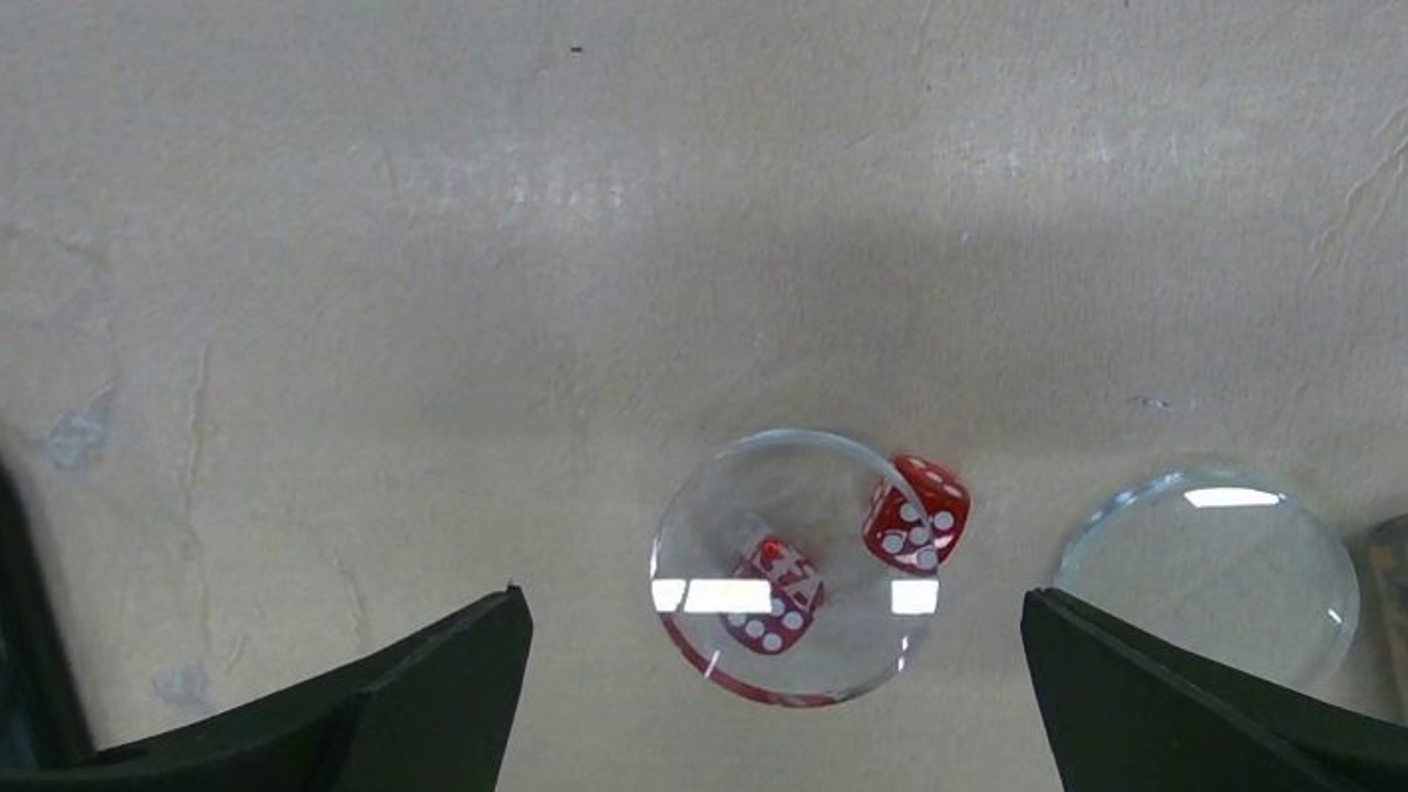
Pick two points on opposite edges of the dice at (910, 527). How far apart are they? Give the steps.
Physical span ≈ 2.3 cm
Endpoints: (891, 566), (940, 468)
Span in the image = √((940 − 891)² + (566 − 468)²) = 110 px
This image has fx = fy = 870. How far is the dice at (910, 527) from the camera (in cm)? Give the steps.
Depth = focal length × physical span ÷ span in the image = 870 × 2.3 ÷ 110 = 18.2 cm
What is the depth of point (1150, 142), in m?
0.167
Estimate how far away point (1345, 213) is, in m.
0.168
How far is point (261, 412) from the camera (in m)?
0.196
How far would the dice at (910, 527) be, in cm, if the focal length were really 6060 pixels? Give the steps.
Depth = focal length × physical span ÷ span in the image = 6060 × 2.3 ÷ 110 = 126.7 cm
